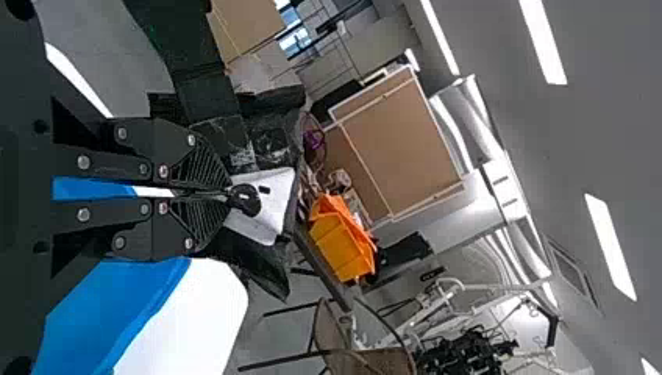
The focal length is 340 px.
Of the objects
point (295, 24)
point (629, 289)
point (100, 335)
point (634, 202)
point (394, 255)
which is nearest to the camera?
point (100, 335)

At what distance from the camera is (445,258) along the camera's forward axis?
4.895 m

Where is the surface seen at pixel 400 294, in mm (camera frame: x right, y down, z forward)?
(918, 1537, 4795)

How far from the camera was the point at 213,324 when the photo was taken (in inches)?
23.30

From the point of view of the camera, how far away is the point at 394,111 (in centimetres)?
330.8

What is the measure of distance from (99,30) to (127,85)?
1.324 feet

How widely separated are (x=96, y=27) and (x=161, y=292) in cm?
244.8

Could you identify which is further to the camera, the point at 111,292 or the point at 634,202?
the point at 634,202

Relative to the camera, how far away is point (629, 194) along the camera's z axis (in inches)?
98.05

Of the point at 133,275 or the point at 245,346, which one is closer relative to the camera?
the point at 133,275

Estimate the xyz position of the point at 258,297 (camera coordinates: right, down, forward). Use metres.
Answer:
(-0.507, 0.733, 2.221)

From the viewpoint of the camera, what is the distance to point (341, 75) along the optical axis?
559.6cm

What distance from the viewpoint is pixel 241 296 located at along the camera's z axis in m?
0.709

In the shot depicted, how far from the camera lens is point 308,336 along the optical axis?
256.9 centimetres

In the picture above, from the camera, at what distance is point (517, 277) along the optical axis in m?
4.897

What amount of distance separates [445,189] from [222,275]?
10.553 ft

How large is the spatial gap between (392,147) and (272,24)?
1.623 m

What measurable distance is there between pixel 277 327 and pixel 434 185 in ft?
7.102

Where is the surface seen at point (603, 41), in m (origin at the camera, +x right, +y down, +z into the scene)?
(1.590, -0.860, 1.995)

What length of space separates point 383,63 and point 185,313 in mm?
5560

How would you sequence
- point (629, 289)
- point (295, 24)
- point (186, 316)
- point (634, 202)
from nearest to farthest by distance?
point (186, 316)
point (634, 202)
point (629, 289)
point (295, 24)

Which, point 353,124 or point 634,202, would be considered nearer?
point 634,202

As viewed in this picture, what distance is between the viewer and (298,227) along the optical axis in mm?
1313
